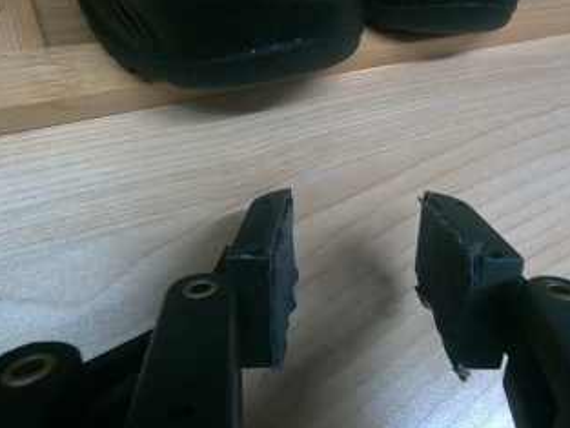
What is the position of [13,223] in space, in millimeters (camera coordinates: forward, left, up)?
(105, 68, -2)

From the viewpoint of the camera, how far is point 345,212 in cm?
12.2

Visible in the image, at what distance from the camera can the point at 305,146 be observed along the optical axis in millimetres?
132

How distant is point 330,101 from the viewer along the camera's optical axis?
0.14 m

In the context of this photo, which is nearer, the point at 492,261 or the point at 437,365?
the point at 492,261

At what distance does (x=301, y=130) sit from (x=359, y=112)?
0.083ft

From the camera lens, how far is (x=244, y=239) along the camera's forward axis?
2.93 inches

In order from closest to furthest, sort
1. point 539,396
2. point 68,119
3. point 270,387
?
point 539,396 < point 270,387 < point 68,119

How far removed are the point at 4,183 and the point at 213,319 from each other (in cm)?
8.2

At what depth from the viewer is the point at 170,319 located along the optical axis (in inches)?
2.51

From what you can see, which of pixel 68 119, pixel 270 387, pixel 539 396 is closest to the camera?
pixel 539 396

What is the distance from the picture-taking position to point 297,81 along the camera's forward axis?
0.15 m

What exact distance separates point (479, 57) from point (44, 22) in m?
0.17

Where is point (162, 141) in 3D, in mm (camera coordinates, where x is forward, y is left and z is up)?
(124, 37, 22)

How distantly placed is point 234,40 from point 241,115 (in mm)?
39

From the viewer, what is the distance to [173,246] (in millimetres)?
108

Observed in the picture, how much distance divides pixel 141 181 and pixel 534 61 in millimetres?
187

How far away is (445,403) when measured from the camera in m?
0.10

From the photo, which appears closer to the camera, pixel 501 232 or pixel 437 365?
pixel 437 365

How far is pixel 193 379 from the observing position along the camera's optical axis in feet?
0.17

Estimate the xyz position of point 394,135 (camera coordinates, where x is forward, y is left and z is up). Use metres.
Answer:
(0.141, -0.040, 0.029)

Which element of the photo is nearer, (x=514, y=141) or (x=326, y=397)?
(x=326, y=397)

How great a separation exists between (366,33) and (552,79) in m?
0.10
